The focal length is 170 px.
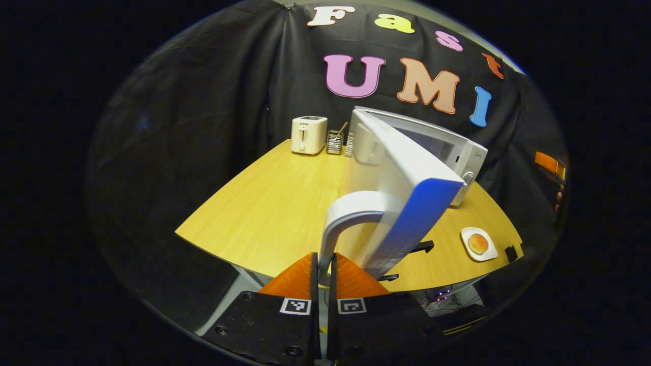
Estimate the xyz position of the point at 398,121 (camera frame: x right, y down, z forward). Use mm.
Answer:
(181, -180, 344)

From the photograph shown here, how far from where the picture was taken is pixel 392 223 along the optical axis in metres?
0.076

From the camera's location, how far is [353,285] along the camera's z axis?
0.281 ft

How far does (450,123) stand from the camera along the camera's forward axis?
0.651m

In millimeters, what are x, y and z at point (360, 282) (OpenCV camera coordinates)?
(23, 73, 88)

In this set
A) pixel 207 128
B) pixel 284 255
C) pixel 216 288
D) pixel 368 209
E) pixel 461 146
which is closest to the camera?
pixel 368 209

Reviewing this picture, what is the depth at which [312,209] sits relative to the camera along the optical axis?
39.2 centimetres

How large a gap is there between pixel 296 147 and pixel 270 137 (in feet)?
1.154

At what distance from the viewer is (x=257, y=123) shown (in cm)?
78.3

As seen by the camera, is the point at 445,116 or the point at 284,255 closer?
the point at 284,255

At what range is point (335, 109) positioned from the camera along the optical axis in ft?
2.557

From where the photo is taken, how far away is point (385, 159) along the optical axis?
97 mm

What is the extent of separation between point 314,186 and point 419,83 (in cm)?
78.9

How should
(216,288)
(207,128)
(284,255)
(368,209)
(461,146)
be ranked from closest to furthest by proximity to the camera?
(368,209), (284,255), (461,146), (207,128), (216,288)

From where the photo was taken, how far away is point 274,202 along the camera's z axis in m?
0.400

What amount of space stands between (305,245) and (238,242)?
138mm

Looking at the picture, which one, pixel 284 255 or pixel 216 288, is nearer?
pixel 284 255

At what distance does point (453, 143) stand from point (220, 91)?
2.771 ft

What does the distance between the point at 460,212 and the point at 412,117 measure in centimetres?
59.0

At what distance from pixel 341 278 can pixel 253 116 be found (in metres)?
0.895

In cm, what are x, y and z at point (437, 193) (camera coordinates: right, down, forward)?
(5.2, 0.4, 6.2)

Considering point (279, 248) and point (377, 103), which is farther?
point (377, 103)

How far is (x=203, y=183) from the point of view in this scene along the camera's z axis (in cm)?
53.1
